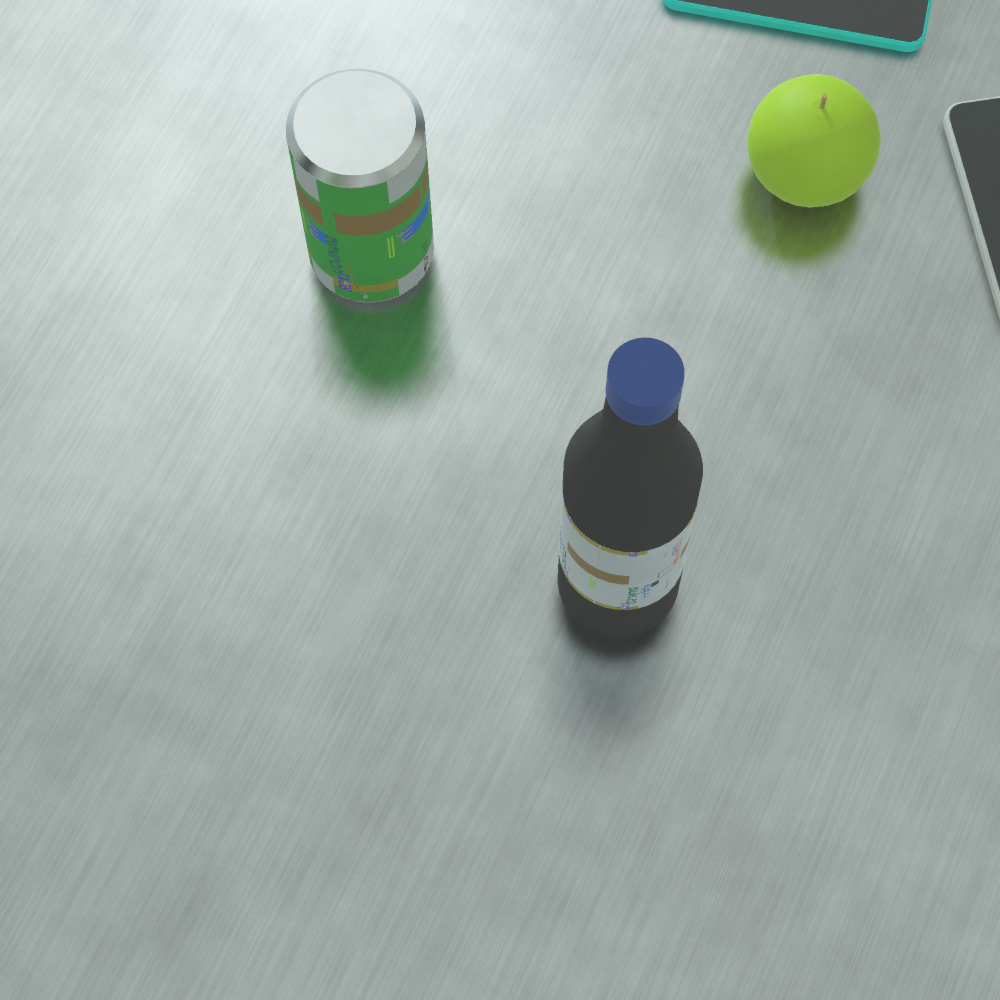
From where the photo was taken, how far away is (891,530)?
1008 mm

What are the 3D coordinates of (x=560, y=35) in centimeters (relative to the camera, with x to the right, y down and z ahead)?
(3.3, -25.7, 112.3)

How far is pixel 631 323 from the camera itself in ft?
3.46

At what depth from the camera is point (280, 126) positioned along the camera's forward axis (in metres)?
1.10

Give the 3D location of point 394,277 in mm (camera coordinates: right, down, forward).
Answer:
(-54, -114, 1036)

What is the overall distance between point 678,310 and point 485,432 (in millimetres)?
122

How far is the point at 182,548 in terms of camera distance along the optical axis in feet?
3.31

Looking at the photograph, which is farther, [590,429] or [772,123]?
[772,123]

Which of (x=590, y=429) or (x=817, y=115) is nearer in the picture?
(x=590, y=429)

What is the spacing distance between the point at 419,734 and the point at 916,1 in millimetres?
494

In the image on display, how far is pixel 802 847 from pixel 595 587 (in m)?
0.16

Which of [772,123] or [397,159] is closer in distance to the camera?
[397,159]

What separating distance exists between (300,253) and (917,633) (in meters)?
0.37

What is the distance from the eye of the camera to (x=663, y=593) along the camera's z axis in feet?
3.11

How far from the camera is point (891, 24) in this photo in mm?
1114

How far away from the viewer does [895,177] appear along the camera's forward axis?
108.6cm

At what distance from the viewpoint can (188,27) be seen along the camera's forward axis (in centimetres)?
112.7

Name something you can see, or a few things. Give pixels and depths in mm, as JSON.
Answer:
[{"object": "can", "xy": [362, 183], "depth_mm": 949}]
